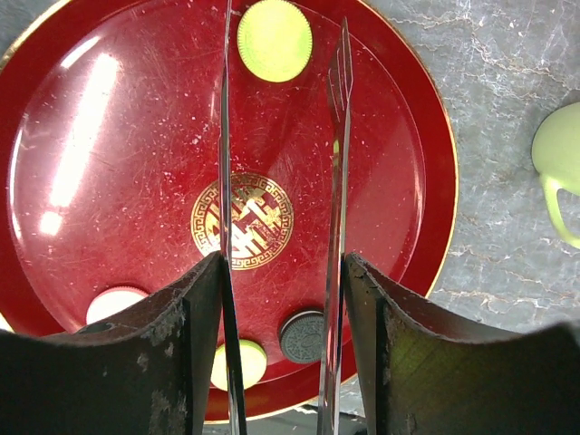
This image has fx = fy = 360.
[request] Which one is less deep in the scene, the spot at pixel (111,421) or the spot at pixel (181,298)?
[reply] the spot at pixel (111,421)
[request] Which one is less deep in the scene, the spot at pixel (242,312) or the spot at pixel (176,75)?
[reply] the spot at pixel (176,75)
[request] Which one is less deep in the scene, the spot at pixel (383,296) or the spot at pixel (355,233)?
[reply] the spot at pixel (383,296)
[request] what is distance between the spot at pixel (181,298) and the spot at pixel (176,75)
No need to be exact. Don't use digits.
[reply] six inches
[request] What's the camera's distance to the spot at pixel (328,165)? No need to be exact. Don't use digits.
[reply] ten inches
